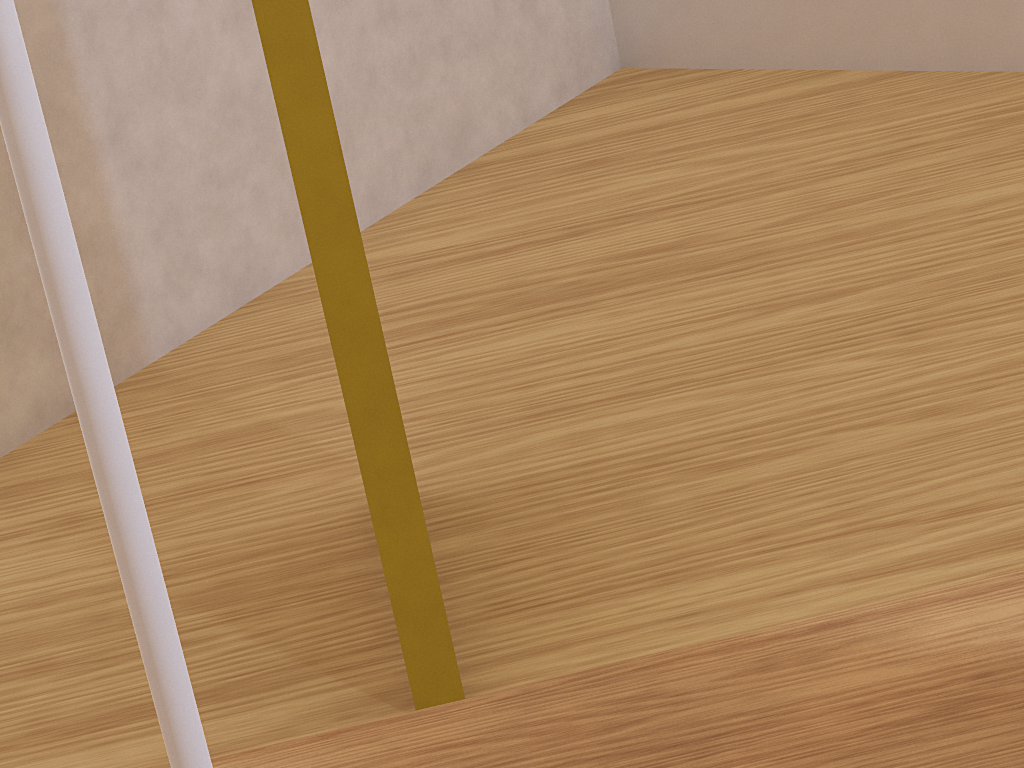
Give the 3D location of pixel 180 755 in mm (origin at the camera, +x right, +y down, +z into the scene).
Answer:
(-74, 83, 716)

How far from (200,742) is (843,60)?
154.76 inches

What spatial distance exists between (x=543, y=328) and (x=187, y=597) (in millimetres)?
707

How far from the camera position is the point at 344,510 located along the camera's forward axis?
11.353ft

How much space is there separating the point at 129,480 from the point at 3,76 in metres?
0.094

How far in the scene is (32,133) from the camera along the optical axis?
66.3 cm

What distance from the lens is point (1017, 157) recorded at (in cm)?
409.1

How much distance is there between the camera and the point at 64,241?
26.47 inches

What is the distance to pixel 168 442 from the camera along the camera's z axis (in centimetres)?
374.7

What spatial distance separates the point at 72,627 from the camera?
10.879 ft

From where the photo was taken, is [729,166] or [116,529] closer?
[116,529]

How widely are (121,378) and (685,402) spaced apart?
792mm

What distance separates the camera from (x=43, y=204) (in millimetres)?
668

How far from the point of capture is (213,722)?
10.009 feet

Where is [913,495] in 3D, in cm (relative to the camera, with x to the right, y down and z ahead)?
(40.3, 11.2, 321.6)

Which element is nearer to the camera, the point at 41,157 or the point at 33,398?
the point at 41,157

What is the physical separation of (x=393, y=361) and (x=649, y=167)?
0.650m

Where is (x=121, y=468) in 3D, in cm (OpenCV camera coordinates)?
(-8.4, 1.8, 69.1)

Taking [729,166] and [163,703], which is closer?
[163,703]

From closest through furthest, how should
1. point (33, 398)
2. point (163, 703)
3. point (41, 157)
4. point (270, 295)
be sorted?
point (41, 157), point (163, 703), point (33, 398), point (270, 295)

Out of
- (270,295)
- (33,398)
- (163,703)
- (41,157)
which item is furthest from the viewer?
(270,295)

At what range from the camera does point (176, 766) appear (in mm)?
718

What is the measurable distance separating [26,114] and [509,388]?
303.6cm
